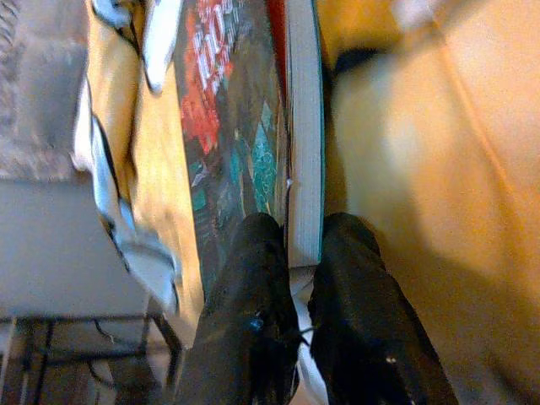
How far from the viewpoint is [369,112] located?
10.0cm

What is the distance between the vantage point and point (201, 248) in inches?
7.78

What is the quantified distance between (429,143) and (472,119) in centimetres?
1.1

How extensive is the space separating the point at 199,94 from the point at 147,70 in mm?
216

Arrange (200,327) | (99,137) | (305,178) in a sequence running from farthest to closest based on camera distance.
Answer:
(99,137), (305,178), (200,327)

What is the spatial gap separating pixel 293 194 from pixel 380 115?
0.04 m

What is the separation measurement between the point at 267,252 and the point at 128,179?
366 mm

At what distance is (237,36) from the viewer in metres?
0.13

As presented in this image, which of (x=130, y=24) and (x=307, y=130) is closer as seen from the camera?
(x=307, y=130)

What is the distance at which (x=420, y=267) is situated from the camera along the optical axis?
0.09 m

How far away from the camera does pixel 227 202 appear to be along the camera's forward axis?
0.15 metres

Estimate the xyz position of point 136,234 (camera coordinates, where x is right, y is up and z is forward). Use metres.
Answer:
(-0.154, -0.040, 0.398)

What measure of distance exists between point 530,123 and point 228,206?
0.11m

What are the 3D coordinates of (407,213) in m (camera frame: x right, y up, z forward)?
(0.038, -0.004, 0.093)

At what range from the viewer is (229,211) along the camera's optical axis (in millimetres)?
150

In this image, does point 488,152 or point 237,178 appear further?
point 237,178

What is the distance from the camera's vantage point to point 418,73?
8.9 cm

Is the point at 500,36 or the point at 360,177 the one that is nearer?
the point at 500,36

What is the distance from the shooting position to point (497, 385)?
0.07m

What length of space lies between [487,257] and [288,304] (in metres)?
0.05

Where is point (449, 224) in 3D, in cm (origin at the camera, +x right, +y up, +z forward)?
(4.5, -0.6, 8.4)

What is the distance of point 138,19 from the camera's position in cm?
40.4

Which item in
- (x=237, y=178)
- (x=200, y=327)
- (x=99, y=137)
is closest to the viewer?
(x=200, y=327)
